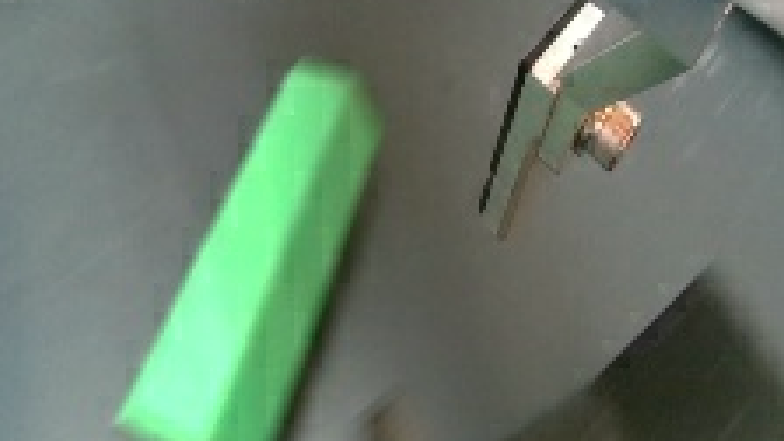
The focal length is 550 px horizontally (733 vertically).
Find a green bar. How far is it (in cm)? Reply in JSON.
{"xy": [215, 390], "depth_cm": 13.5}
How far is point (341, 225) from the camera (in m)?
0.18
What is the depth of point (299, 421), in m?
0.17
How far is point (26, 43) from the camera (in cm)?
25.6
